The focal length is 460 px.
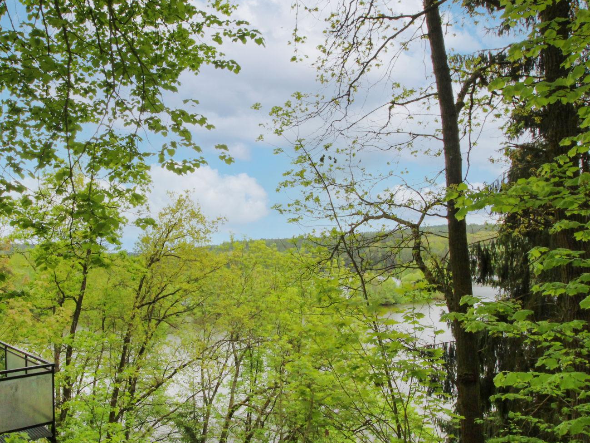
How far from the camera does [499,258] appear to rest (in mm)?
9352

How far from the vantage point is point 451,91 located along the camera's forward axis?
23.5ft

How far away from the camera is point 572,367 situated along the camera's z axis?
4.75 metres

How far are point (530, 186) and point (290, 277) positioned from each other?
561cm

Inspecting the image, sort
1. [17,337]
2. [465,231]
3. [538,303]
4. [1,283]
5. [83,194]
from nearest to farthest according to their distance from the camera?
[83,194], [1,283], [465,231], [538,303], [17,337]

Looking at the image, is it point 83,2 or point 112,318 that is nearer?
point 83,2

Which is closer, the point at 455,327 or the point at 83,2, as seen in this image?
the point at 83,2

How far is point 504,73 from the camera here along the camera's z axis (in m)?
7.64

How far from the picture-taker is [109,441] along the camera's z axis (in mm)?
8806

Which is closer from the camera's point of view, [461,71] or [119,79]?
[119,79]

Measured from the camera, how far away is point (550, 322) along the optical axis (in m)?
3.53

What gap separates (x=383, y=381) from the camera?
519 cm

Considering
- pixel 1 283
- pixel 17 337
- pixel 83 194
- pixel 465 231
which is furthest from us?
pixel 17 337

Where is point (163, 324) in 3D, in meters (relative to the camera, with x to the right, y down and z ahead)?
(-4.72, 3.69, 15.59)

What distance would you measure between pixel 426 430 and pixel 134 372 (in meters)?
7.94

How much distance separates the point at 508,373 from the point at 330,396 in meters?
3.35

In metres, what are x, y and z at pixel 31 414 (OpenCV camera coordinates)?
(-4.01, 2.94, 6.32)

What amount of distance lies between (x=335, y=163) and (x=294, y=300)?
505 centimetres

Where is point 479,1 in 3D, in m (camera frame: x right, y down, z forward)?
(2.69, -3.27, 7.56)

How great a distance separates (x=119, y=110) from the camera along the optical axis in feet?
13.7

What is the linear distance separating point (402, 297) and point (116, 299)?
39.5ft

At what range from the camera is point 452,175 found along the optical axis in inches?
274

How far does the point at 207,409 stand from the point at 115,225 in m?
12.9
